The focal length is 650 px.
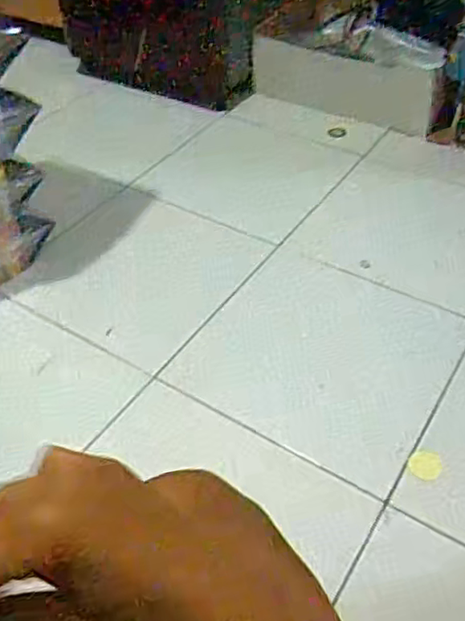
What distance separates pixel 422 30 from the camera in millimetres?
1574

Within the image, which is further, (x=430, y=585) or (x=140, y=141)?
(x=140, y=141)

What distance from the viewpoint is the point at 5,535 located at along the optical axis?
0.362 metres

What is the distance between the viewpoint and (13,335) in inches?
43.24

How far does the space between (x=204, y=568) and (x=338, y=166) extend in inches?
47.05

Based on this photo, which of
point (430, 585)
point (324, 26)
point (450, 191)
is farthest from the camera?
point (324, 26)

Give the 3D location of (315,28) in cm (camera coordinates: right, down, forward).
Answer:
(22.8, -77.4, 174.7)

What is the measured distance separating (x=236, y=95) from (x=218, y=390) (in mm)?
813

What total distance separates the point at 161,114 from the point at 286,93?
424 millimetres

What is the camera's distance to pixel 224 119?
1.562 m

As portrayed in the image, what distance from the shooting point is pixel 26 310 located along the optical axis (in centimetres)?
113.8

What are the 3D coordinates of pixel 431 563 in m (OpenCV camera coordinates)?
(0.256, 0.324, 0.859)

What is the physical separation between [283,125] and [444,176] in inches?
15.62

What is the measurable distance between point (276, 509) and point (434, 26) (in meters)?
1.213

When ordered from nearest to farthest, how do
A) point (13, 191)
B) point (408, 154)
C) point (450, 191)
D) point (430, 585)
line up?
point (430, 585) < point (13, 191) < point (450, 191) < point (408, 154)

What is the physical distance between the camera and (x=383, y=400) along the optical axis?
103.1 cm

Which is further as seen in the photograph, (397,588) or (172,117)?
(172,117)

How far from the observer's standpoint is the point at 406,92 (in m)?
1.576

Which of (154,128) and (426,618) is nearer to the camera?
(426,618)

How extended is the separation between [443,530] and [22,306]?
762 millimetres

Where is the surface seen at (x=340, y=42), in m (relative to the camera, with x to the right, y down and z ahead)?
(0.290, -0.717, 1.704)

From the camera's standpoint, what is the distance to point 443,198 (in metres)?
1.434

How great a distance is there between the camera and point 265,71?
177.1 cm
